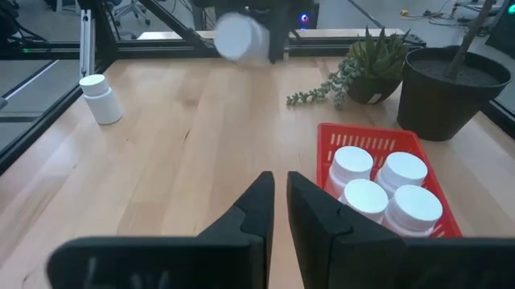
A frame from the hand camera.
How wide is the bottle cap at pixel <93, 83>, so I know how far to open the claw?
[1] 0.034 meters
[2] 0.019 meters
1
